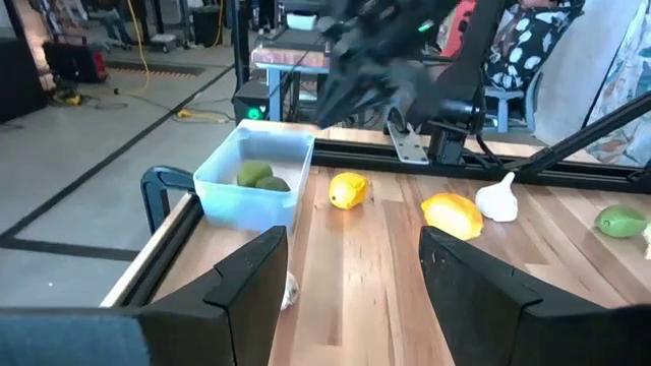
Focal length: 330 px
Prompt: The distance from the gripper fingertips to the garlic bulb at (495,201) is what? No need to be exact. Say it as you would aloud.
Response: Four hundred twenty-one millimetres

Prompt: In which direction and by how much should the end effector translate sideways to align with the yellow lemon at (451,211)? No need to be exact. Say it as you would aloud.
Response: Right: one hundred forty-five millimetres

Prompt: What's the approach distance from the fingertips to the yellow lemon at (451,211)? No need to be exact. Say it as you would aloud.
Response: Two hundred eighty-four millimetres

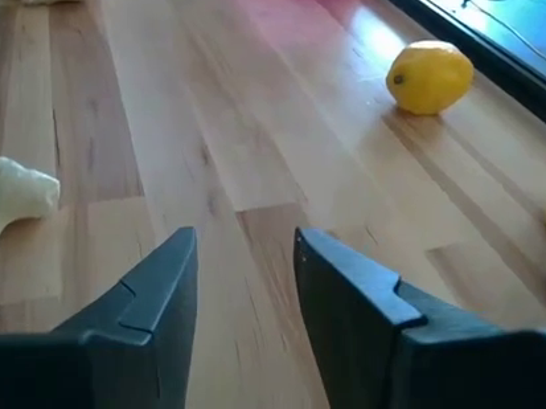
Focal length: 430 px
Prompt: The distance from the gripper fingertips to the yellow lemon-like fruit at (432,70) is what? No need to be exact. Say it as you would aloud.
Response: Two hundred forty-two millimetres

Prompt: In which direction and by how much should the end effector translate sideways to align with the garlic bulb at (17,192)? No need to be exact. Say it as you would aloud.
Response: Left: ninety-seven millimetres

Prompt: What's the approach distance from the fingertips to the garlic bulb at (17,192)? No need to be exact. Say it as you would aloud.
Response: Seventy-six millimetres

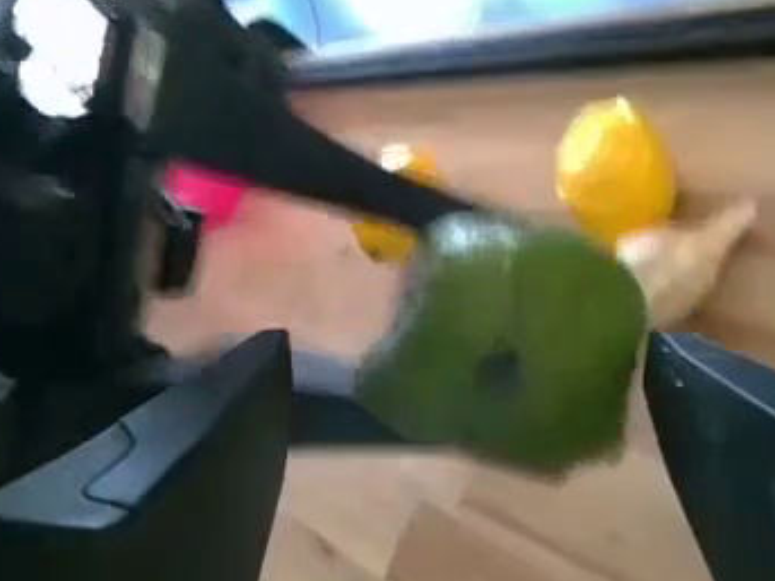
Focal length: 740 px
Prompt: The distance from the gripper fingertips to the garlic bulb at (674,256) is what? No need to be exact. Say it as you would aloud.
Response: One hundred eighty-nine millimetres

Prompt: In which direction and by how much should the end effector translate sideways to align with the yellow lemon at (613,163)? No need to be exact. Say it as you would aloud.
Response: Right: seventy-one millimetres

Prompt: What's the approach distance from the fingertips to the yellow lemon at (613,163)? No need to be exact. Say it as you would aloud.
Response: Two hundred millimetres

